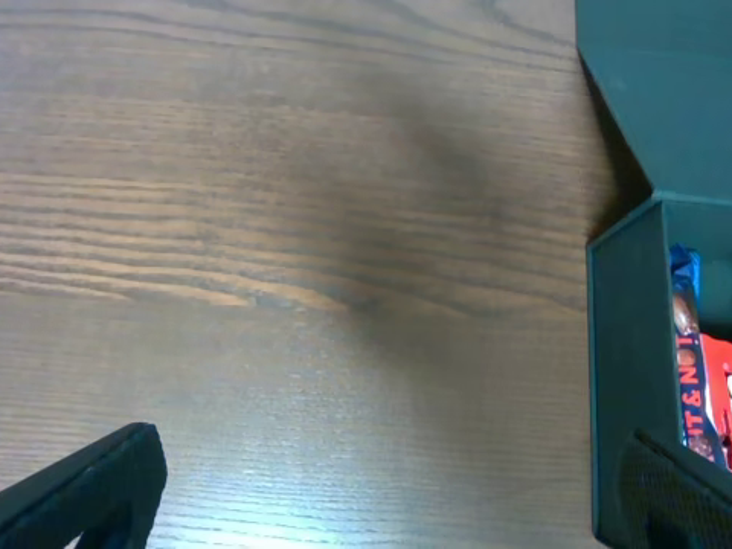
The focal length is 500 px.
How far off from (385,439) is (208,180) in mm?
203

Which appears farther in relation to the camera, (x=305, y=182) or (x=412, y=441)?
(x=305, y=182)

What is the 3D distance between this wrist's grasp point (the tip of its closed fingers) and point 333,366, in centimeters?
21.1

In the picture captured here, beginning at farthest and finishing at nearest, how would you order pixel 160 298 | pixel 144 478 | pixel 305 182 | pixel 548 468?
pixel 305 182, pixel 160 298, pixel 548 468, pixel 144 478

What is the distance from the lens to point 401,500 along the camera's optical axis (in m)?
0.284

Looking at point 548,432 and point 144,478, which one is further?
point 548,432

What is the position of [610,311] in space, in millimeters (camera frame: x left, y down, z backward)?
(-147, 22, -290)

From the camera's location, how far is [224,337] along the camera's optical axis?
30.7 centimetres

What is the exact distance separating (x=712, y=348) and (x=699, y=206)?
0.257 ft

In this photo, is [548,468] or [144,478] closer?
[144,478]

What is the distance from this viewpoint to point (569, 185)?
1.121 ft

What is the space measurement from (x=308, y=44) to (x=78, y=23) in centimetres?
16.7

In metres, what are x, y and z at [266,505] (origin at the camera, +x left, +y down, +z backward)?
(0.056, 0.131, -0.282)

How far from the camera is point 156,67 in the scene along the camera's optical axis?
35.7cm

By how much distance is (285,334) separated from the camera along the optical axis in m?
0.308

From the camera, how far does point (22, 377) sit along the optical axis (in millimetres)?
298

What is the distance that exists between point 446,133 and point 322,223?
110 mm

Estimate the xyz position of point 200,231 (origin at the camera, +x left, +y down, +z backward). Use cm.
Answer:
(10.7, -2.8, -32.5)

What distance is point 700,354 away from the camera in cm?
25.5

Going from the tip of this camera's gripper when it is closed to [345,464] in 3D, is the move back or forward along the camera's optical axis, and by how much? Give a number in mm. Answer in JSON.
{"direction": "forward", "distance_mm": 194}

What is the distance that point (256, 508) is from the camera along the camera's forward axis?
28.1 cm

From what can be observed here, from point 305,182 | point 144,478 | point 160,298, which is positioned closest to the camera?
point 144,478

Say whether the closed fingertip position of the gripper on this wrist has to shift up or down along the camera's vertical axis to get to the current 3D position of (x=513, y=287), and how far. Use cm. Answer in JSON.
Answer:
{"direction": "up", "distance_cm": 2.5}

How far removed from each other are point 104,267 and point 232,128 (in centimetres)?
12.4

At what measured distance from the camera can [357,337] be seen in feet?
1.013

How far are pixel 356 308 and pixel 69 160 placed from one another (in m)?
0.216

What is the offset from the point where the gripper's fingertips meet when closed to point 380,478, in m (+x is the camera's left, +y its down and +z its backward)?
(-0.005, 0.084, -0.192)
